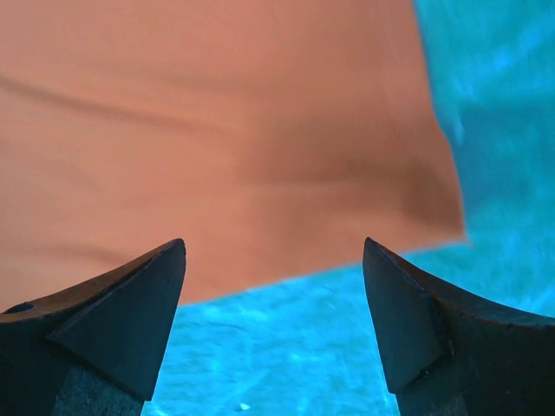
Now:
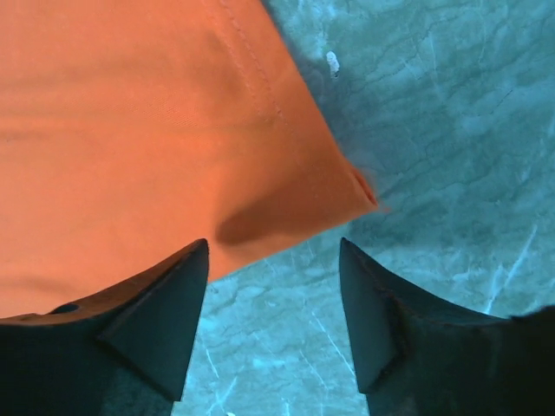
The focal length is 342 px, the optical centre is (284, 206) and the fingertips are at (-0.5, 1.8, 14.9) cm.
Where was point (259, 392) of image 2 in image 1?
[284, 385]
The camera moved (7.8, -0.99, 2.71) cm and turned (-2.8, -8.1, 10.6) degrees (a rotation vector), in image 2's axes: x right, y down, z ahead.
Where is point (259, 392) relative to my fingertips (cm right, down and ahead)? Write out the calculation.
Same point in image 1: (284, 385)
Lens distortion: small
Without the rotation = (284, 385) rotated by (2.8, 8.1, -10.6) degrees = (363, 360)
Shift in x = 363 - 259 = 104 px
Pixels from centre = 363 - 284 = 79 px
Depth = (focal length · move right - pixels from centre · move ahead) / shift = (342 · 7.8 - 79 · 2.71) / 104 = (2667.6 - 214.09) / 104 = 2453.51 / 104 = 23.6 cm
Right of the camera = (x - centre x) · depth / focal length = (259 - 284) · 23.6 / 342 = -1.7 cm
Down from the camera = (y - centre y) · depth / focal length = (392 - 206) · 23.6 / 342 = 12.8 cm
Offset = (right, down, depth) - fingertips = (-1.7, 12.8, 23.6) - (-0.5, 1.8, 14.9) = (-1.2, 11.0, 8.7) cm
Between the fingers? no
